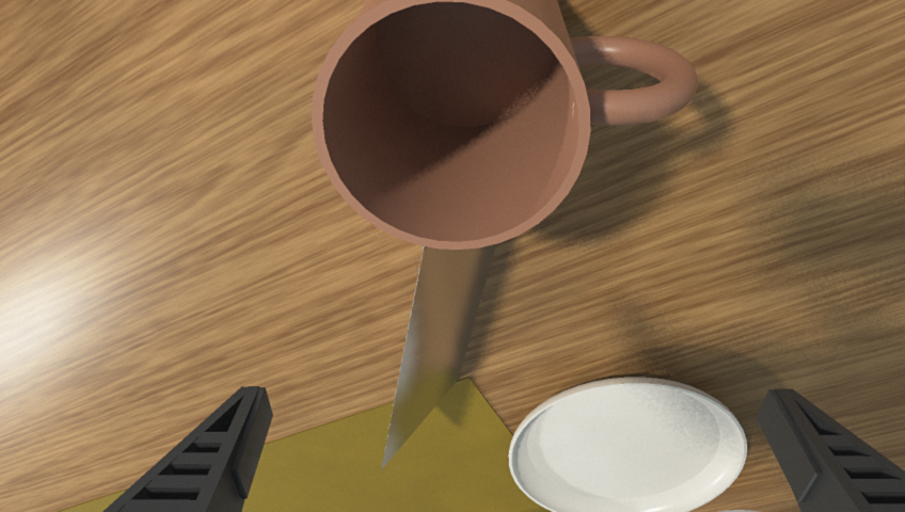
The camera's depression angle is 54 degrees.
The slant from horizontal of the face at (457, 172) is 90 degrees.
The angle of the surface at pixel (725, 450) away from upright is 62 degrees.
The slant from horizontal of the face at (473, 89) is 0 degrees.
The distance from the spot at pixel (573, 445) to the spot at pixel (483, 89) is 23.6 centimetres.
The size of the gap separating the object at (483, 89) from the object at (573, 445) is 15.6 centimetres.
